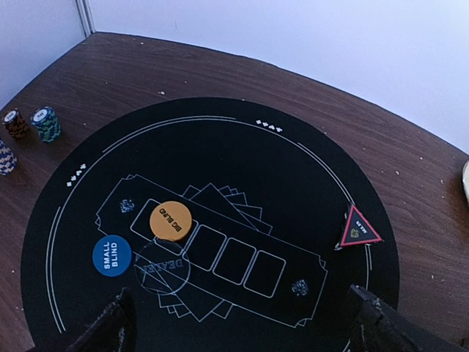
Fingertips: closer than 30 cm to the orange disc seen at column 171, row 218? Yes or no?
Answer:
Yes
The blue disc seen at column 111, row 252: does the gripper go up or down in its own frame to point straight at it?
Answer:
Down
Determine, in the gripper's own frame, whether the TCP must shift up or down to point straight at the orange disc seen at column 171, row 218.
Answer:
Down
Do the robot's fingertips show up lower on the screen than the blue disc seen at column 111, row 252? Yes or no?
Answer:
Yes
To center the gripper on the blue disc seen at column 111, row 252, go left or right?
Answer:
Left
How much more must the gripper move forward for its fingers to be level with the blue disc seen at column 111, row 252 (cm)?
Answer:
Approx. 12.5 cm
